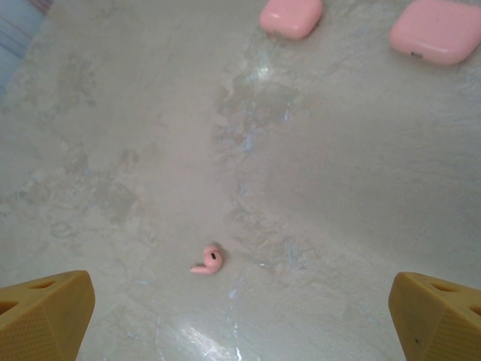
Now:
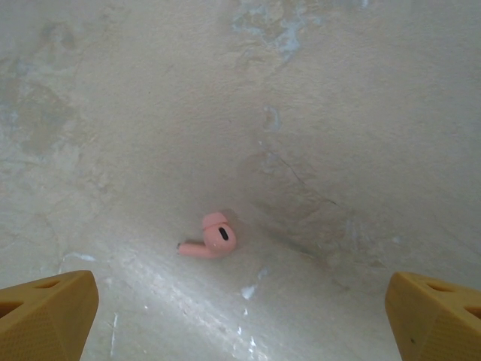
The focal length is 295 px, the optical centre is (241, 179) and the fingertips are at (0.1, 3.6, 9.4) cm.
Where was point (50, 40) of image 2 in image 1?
[126, 159]
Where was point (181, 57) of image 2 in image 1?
[193, 160]
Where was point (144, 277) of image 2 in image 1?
[174, 290]
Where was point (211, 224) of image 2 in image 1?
[207, 251]
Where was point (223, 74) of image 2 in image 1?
[214, 166]
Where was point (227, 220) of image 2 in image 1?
[217, 249]
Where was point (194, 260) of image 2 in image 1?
[200, 276]
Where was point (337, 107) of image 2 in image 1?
[275, 177]
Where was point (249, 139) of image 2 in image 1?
[229, 201]
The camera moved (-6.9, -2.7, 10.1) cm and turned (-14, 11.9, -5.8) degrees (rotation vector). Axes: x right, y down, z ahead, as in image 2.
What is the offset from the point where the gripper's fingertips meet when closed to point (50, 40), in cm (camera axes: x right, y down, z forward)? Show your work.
In image 1: (126, 159)
Lens distortion: small, but there's too little parallax to triangulate reliably
Estimated depth ≈ 19.2 cm
Right of the camera ≈ -12.6 cm
Down from the camera ≈ -9.2 cm
From the fingertips = (right, down, depth) - fingertips = (-12.6, -9.2, 19.2) - (0.1, 3.6, 9.4) = (-12.7, -12.8, 9.8) cm
Is that point where the fingertips would close? no
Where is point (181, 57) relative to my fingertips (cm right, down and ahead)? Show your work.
In image 1: (193, 160)
Lens distortion: small
Without the rotation = (193, 160) rotated by (14, -11.9, 5.8) degrees = (129, 73)
Disparity in x = 129 - 181 = -52 px
Pixels from centre = 129 - 241 = -112 px
Depth = (focal length * move right - pixels from centre * move ahead) / disparity = (295 * (-6.9) - (-112) * 10.1) / (-52) = (-2035.5 - (-1131.2)) / (-52) = -904.3 / (-52) = 17.4 cm
Right of the camera = (x - centre x) * depth / focal length = (181 - 241) * 17.4 / 295 = -3.5 cm
Down from the camera = (y - centre y) * depth / focal length = (57 - 179) * 17.4 / 295 = -7.2 cm
From the fingertips = (right, down, depth) - fingertips = (-3.5, -7.2, 17.4) - (0.1, 3.6, 9.4) = (-3.6, -10.8, 8.0) cm
Is that point where the fingertips would close? no
